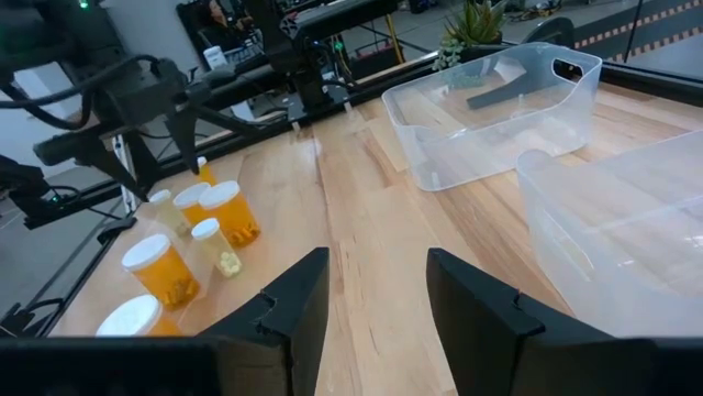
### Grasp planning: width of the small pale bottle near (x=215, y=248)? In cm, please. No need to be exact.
3

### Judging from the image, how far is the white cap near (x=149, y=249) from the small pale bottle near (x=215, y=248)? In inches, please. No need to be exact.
2

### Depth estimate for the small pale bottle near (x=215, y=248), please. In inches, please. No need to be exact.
14

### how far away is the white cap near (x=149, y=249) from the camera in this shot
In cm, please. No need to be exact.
33

